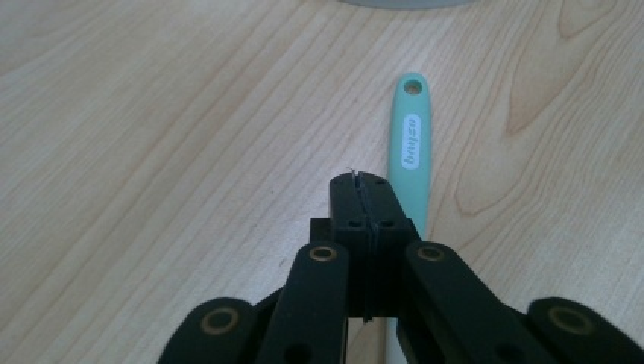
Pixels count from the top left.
Could you estimate how far the teal handle at column 410, row 149 is from the camera in cm?
13.3 centimeters
camera to the spot at column 520, row 220 longer than camera to the spot at column 445, row 288?
Yes
What distance is the spot at column 327, row 144 from the camera at in cm?
14.4 centimeters
Say how far the spot at column 327, row 144 is from the teal handle at column 410, row 149. Report lengths in cm.
3.5 centimeters
Work out how far the spot at column 427, row 62 is from the spot at column 556, row 169. Report lengths in cm.
7.0 centimeters
dist the spot at column 278, row 82 to the spot at column 445, row 288 in cm?
12.2 centimeters
Please report the distance between the lens and the spot at column 427, row 62. Report lengths in cm.
15.0 centimeters
Distance of the spot at column 278, row 82 from the lens in cm?
15.4 centimeters
